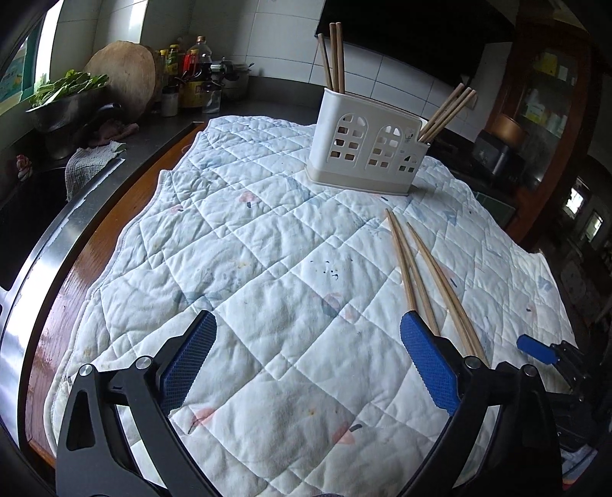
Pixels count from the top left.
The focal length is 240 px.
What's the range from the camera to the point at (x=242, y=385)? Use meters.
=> 0.133 m
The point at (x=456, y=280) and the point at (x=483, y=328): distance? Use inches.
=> 2.9 in
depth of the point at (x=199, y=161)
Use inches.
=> 13.5 in
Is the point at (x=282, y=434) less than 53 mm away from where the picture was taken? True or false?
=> false
